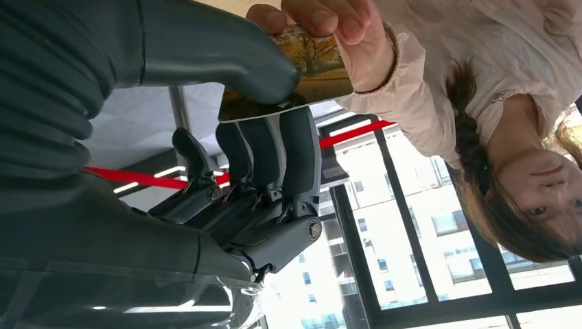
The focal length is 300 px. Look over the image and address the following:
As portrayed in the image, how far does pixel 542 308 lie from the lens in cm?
256.9

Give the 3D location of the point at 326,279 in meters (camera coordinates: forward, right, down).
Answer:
(3.409, 0.419, 1.285)

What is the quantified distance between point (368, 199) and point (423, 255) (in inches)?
32.18

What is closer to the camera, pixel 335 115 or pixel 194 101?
pixel 194 101

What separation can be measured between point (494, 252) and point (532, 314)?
576 millimetres

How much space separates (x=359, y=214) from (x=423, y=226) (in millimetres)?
688

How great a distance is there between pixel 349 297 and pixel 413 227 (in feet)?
3.426

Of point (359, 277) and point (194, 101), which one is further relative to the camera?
point (359, 277)

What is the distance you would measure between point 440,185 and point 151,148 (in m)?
3.120

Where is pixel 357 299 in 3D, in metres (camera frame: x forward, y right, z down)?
(3.246, 0.748, 1.446)

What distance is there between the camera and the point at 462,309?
280.5 cm

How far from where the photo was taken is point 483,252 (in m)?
2.850

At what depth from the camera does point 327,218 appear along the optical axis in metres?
3.558

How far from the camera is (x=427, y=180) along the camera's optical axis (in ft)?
10.782

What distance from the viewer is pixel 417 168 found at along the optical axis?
335.1 cm

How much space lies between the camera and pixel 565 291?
99.00 inches

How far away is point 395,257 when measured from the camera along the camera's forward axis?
10.555 feet

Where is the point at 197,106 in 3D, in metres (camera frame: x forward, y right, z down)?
(2.477, -0.779, -0.520)

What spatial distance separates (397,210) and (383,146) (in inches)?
30.04

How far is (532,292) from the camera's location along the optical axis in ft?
8.567

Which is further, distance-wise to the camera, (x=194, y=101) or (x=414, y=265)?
(x=414, y=265)
